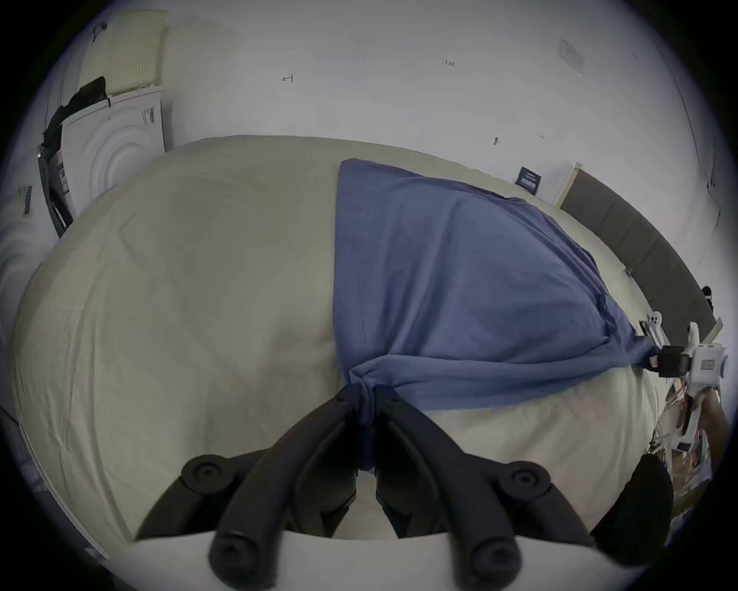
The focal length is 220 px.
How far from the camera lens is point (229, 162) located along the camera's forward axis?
14.85 inches

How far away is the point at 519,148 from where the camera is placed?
30.34 inches

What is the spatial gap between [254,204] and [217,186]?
0.123m

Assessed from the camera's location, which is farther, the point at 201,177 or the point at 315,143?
the point at 315,143

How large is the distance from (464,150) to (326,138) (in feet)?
2.053

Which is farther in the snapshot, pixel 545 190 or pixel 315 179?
pixel 545 190

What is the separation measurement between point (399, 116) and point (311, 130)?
375mm

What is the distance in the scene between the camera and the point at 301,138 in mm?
685

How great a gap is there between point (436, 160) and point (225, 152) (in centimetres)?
73.6

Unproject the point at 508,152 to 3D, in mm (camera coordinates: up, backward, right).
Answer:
(720, -797, 699)

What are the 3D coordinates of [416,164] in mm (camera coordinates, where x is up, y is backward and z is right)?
(400, -580, 143)

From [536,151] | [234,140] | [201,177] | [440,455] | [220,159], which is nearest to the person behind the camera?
[440,455]

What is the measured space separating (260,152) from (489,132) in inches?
38.60

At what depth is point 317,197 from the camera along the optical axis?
0.290 m

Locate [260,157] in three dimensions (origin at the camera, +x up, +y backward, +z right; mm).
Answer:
(330, -415, -258)

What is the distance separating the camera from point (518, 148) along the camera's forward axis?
774 mm

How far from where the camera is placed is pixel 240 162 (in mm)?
379

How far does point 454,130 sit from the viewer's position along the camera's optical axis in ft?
2.456

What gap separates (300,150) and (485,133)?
0.848 meters

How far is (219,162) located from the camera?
1.258ft

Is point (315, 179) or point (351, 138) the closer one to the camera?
point (315, 179)

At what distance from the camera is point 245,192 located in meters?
0.274

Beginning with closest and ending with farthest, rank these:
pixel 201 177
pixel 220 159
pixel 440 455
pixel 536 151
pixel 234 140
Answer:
pixel 440 455, pixel 201 177, pixel 220 159, pixel 234 140, pixel 536 151
